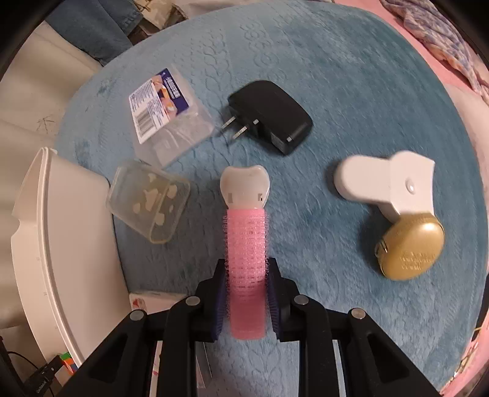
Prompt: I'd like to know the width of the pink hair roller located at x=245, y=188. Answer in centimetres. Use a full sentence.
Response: The pink hair roller located at x=245, y=188 has a width of 2.2 cm.

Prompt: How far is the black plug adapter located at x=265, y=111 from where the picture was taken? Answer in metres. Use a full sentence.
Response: Seen from the camera, the black plug adapter located at x=265, y=111 lies at a depth of 0.109 m.

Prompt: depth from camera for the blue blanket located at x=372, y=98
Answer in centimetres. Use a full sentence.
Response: In camera coordinates, the blue blanket located at x=372, y=98 has a depth of 11.7 cm.

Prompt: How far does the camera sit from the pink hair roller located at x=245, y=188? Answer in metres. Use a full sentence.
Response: Seen from the camera, the pink hair roller located at x=245, y=188 lies at a depth of 0.105 m.

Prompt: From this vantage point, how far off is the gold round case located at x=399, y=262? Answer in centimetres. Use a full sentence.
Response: The gold round case located at x=399, y=262 sits 9.0 cm from the camera.

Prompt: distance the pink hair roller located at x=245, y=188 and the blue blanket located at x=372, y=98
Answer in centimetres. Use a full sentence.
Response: The actual distance between the pink hair roller located at x=245, y=188 and the blue blanket located at x=372, y=98 is close to 14.5 cm.

